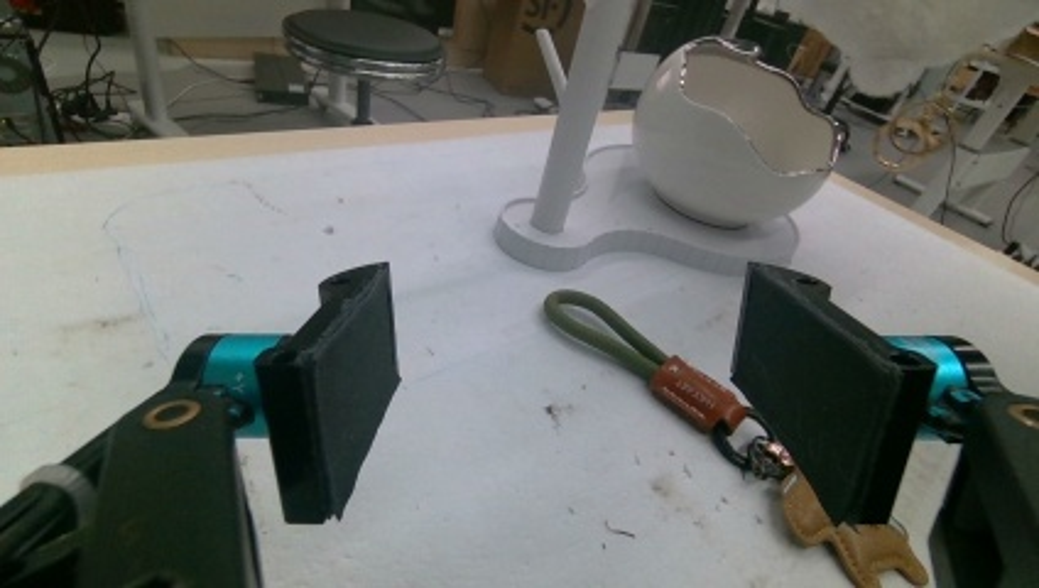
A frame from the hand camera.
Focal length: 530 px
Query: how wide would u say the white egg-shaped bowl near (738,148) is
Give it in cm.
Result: Around 12.6 cm.
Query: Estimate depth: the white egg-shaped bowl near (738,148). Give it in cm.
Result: Around 31.1 cm.
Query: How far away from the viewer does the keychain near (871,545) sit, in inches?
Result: Around 7.7 in.
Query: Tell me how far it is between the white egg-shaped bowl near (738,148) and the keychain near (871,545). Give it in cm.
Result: Around 21.3 cm.
